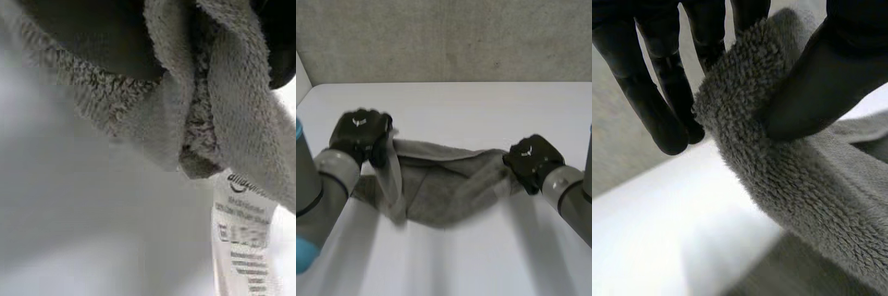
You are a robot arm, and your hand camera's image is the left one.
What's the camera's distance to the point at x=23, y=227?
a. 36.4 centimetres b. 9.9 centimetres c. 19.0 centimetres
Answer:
c
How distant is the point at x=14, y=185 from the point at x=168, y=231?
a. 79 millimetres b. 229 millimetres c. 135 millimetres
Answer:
a
